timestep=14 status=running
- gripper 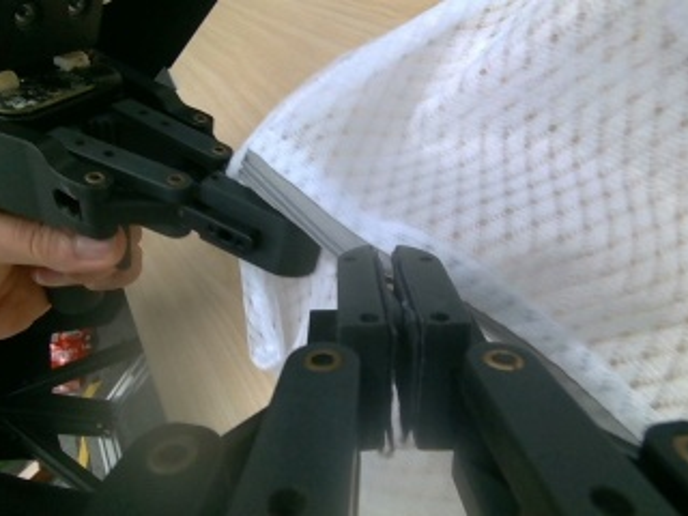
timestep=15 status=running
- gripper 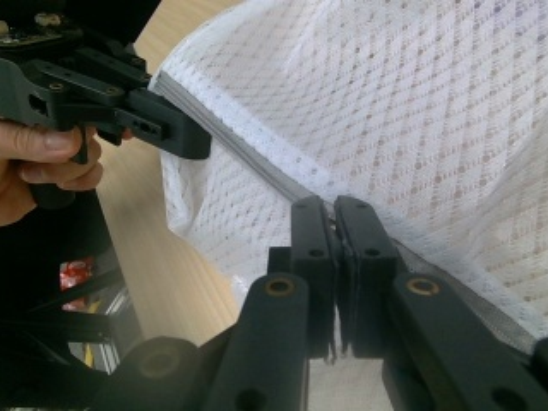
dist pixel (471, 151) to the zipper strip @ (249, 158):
8.2cm
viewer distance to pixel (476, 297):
10.4cm
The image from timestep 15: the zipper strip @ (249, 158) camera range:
14.0cm
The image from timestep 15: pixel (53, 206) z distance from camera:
23.0cm
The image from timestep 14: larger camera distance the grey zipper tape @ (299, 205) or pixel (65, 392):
Pixel (65, 392)
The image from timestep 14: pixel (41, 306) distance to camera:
19.2cm
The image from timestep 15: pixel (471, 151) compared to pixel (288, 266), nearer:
Pixel (288, 266)
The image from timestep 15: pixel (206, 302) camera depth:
21.1cm
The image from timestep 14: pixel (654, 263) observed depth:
12.3cm
